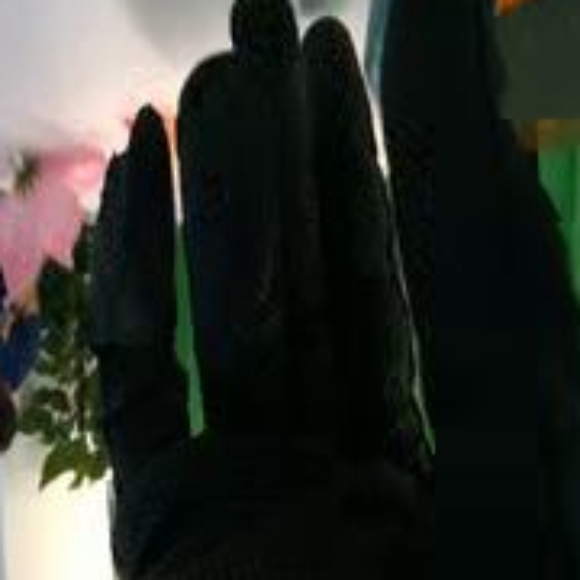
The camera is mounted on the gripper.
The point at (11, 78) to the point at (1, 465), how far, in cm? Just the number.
298.7
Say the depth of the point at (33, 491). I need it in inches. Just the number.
103.4
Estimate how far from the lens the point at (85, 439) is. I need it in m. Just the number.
2.786
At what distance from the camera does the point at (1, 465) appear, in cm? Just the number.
240.4
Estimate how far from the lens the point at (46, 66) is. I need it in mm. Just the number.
141
